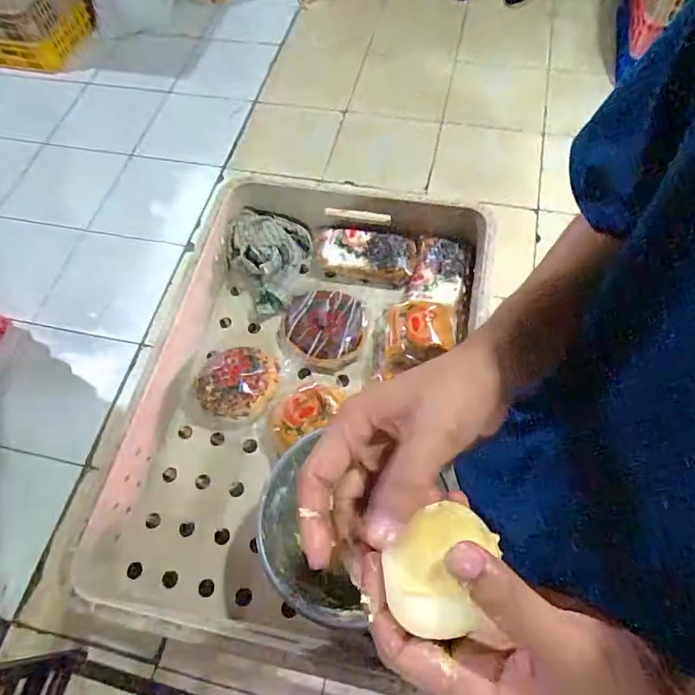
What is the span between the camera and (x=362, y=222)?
0.774 metres

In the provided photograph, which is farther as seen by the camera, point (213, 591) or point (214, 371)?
point (214, 371)

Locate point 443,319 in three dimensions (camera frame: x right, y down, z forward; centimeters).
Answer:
(12.8, -3.7, 64.6)

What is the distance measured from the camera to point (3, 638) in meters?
1.215

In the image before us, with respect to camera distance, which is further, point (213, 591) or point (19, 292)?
point (19, 292)

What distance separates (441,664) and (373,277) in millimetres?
576

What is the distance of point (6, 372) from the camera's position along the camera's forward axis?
4.674ft

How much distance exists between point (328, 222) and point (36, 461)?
1.193 meters

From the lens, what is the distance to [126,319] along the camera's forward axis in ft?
6.011

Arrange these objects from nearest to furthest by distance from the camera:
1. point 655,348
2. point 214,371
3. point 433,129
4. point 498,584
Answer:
point 498,584, point 655,348, point 214,371, point 433,129

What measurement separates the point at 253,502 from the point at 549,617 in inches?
18.63

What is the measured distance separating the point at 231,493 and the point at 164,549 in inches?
3.99

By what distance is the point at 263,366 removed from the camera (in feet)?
2.141

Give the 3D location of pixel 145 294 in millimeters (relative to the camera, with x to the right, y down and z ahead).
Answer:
(-760, -198, 1818)

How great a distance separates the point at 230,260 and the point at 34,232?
144.4cm

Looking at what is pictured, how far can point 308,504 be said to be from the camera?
250 millimetres

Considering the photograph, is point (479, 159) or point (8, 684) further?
point (479, 159)

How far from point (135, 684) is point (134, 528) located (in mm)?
761

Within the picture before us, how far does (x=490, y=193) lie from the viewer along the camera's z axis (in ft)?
6.590

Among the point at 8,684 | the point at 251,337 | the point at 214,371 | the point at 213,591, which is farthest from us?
the point at 8,684

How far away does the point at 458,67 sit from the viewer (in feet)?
6.451

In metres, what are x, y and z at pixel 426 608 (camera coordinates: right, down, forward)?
(0.035, 0.115, 0.212)

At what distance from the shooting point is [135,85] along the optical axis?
2202 millimetres
